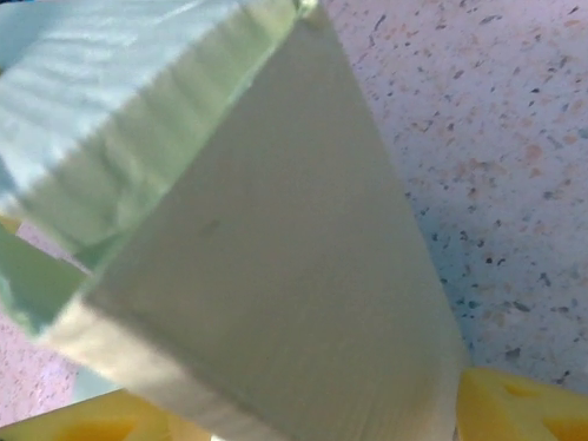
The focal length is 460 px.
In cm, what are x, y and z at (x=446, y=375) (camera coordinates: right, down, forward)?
(3.4, 3.4, 10.0)

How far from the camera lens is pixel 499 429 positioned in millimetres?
70

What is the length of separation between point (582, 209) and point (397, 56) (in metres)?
0.08

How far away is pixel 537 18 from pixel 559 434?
4.37 inches

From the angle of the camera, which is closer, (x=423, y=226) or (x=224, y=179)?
(x=224, y=179)

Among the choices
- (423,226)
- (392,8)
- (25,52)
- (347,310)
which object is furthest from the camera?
(392,8)

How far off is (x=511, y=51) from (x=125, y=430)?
5.21 inches

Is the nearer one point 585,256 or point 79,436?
point 79,436

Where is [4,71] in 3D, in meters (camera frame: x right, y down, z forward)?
(-0.055, -0.028, 0.090)

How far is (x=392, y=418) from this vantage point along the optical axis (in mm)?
80

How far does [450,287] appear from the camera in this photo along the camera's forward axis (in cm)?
12.4

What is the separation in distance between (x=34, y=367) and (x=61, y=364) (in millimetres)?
36

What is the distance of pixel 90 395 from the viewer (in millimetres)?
235

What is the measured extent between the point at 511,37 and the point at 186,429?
13.1 centimetres

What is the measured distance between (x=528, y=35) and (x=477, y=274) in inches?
2.74

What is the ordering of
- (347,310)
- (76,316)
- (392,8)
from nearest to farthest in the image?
(76,316)
(347,310)
(392,8)

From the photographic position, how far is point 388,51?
0.16m

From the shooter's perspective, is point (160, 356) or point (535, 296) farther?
point (535, 296)

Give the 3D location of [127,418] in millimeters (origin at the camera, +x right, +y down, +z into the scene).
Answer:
(-25, 30, 73)

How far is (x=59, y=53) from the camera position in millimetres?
79

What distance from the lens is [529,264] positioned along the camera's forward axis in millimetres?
111

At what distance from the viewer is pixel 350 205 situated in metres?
0.06

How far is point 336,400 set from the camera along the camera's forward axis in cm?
6.5
